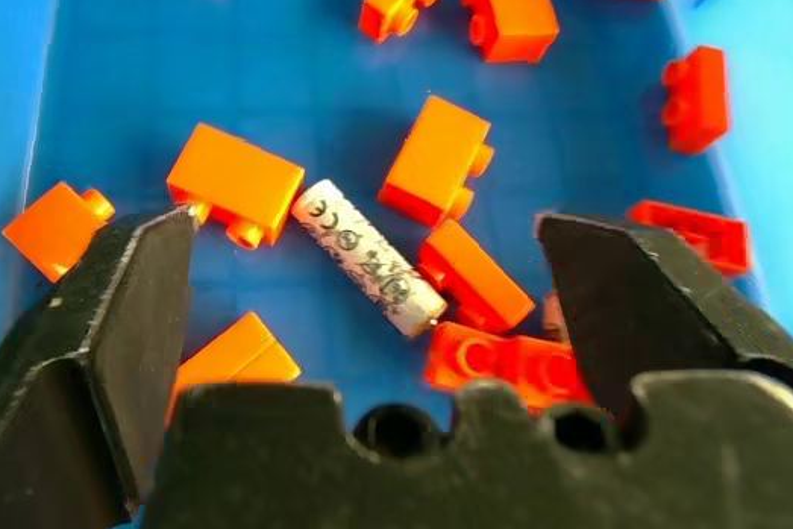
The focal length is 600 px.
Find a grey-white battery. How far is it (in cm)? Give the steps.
Position in the image: (358, 247)
Edges: (304, 192), (430, 324)
Size in the image = sqrt((430 - 304)^2 + (324 - 192)^2) = 182 px
Actual size: about 4.7 cm
Depth = focal length * actual size / size in the image = 600 * 4.7 / 182 = 15.5 cm
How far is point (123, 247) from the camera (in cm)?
7.4
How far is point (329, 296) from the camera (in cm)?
16.0
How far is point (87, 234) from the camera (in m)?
0.142
